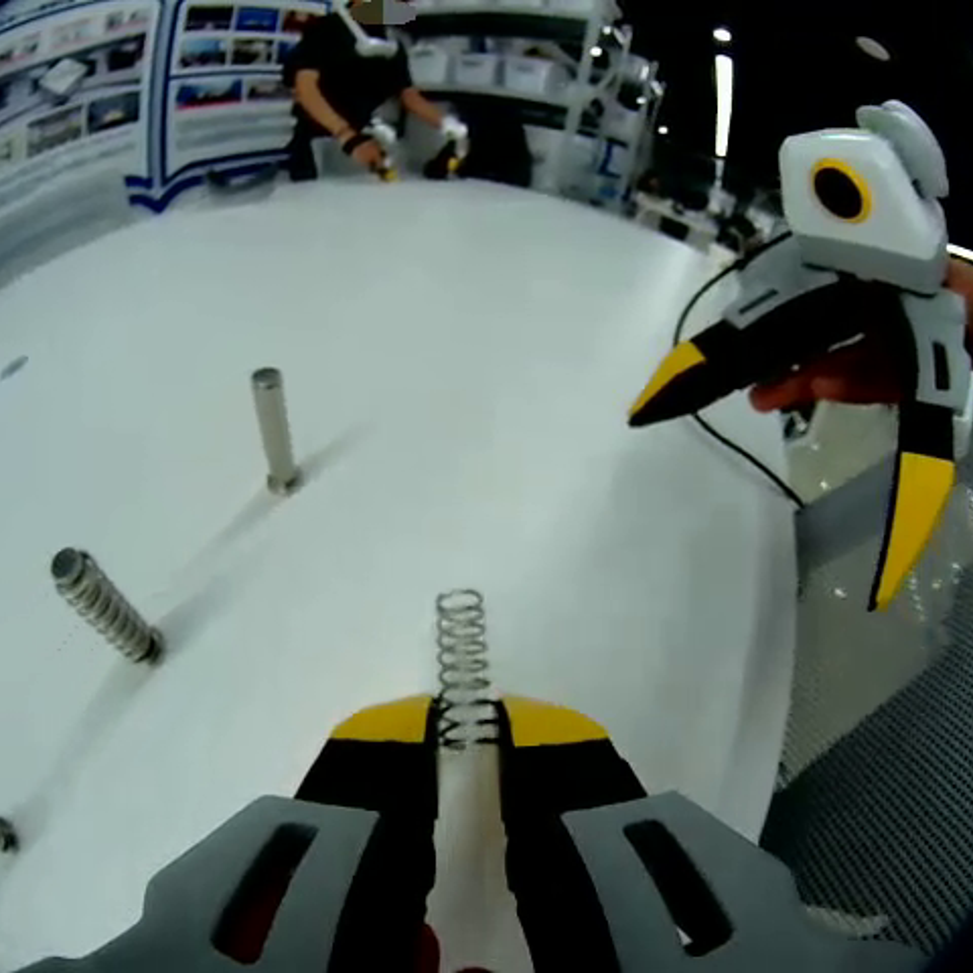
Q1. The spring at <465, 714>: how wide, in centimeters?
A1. 1.7 cm.

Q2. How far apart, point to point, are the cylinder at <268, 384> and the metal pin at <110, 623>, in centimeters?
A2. 9.9 cm.

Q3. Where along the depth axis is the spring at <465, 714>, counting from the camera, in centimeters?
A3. 11.8 cm.

